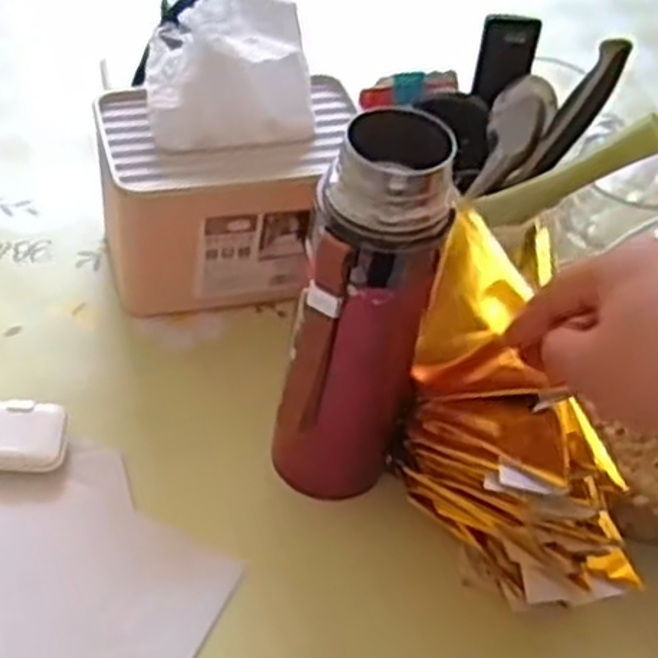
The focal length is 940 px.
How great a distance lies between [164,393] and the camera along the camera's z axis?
0.584 meters

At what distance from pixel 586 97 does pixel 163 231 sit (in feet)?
0.847

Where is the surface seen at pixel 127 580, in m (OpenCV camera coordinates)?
(-0.108, 0.135, 0.485)

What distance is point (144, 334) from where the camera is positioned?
2.031 feet

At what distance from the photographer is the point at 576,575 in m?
0.480

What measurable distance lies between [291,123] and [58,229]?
189 millimetres

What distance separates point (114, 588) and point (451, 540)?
18.9 centimetres

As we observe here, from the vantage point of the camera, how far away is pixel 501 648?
503 mm

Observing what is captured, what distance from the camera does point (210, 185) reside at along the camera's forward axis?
0.574 metres

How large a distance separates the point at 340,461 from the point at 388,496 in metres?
0.042

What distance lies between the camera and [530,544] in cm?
47.0

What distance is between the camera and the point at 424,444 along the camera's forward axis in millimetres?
512

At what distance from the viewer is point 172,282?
608 millimetres

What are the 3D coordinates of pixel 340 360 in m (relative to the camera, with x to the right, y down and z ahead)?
(0.005, 0.017, 0.468)

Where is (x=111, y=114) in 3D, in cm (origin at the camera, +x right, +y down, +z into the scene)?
(-13.7, -13.1, 60.7)

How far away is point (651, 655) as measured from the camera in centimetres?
50.3

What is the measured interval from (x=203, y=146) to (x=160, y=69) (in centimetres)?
5.2

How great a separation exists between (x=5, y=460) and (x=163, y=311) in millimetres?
158
